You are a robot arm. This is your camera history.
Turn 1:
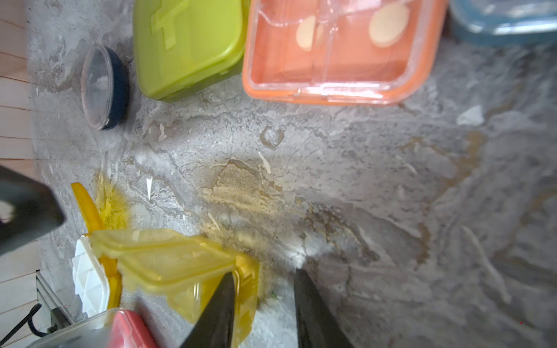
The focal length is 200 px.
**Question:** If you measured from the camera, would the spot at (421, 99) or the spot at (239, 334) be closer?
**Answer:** The spot at (421, 99).

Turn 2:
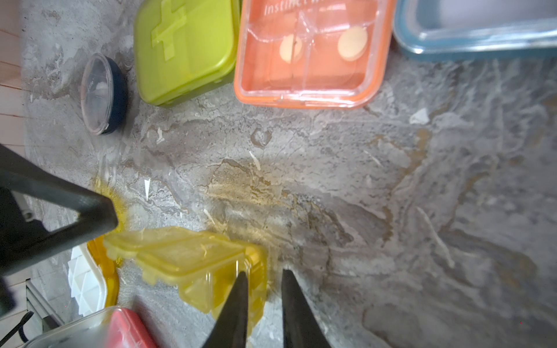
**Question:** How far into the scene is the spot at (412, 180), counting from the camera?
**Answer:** 8.0 cm.

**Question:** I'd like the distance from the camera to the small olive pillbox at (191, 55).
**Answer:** 11.8 cm.

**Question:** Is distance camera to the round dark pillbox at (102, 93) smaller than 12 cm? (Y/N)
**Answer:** N.

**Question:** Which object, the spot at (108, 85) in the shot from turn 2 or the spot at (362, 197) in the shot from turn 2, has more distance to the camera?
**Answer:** The spot at (108, 85) in the shot from turn 2.

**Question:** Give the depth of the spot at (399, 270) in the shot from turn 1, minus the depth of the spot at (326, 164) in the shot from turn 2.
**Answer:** -2.3 cm.

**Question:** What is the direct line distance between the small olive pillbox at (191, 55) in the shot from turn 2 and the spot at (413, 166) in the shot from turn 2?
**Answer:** 12.9 cm.

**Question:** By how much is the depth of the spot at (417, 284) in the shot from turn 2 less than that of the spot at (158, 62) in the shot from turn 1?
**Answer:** 4.2 cm.

